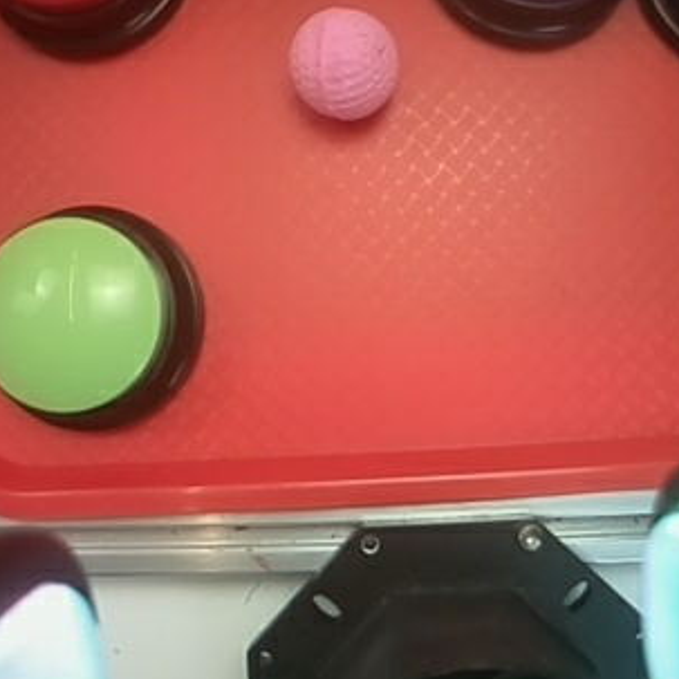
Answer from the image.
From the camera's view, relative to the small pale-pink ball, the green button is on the left.
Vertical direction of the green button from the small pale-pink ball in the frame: down
